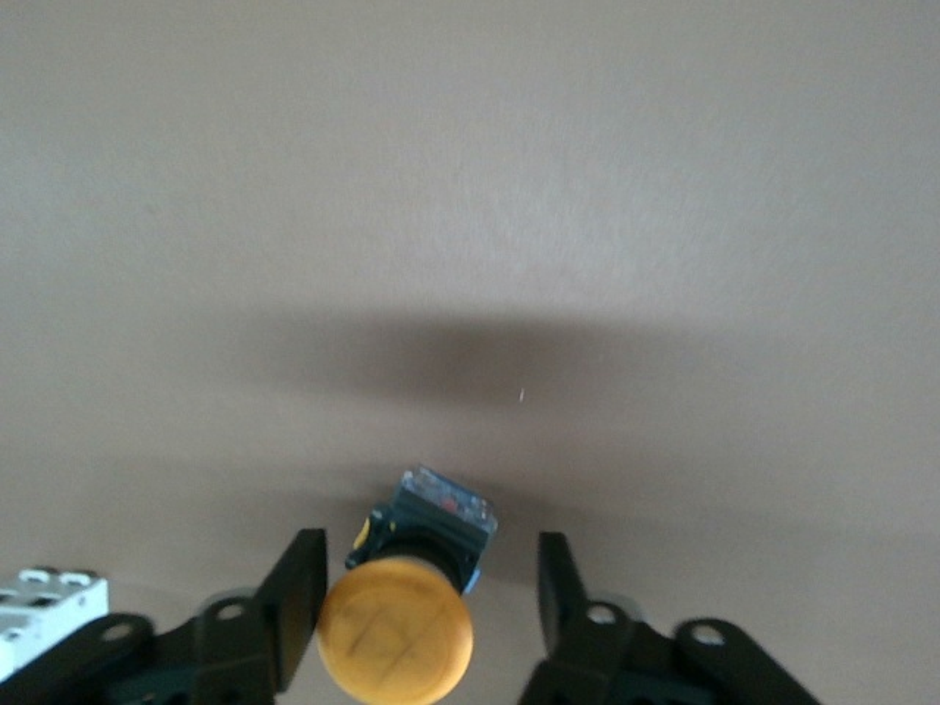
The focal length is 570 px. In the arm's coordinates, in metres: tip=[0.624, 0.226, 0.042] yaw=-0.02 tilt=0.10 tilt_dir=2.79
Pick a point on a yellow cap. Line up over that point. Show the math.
Yellow cap: pixel (392, 627)
Where the gripper would land: (436, 561)
Offset right in the picture ≈ -0.006 m
Offset up in the picture ≈ -0.002 m
Picture right, in the arm's axes = (cos(yaw), sin(yaw)) = (cos(-0.02), sin(-0.02)) = (1.000, -0.020)
Picture up, in the arm's axes = (-sin(yaw), cos(yaw)) = (0.020, 1.000)
Move = offset right × picture right + offset up × picture up = -0.006 × (1.000, -0.020) + (-0.002) × (0.020, 1.000) = (-0.006, -0.002) m
New position = tip + move = (0.624, 0.226) + (-0.006, -0.002) = (0.618, 0.224) m
Distance to move = √((-0.006)² + (-0.002)²) = 0.006 m
Already lined up (within 0.02 m)? 0.006 < 0.02, so yes
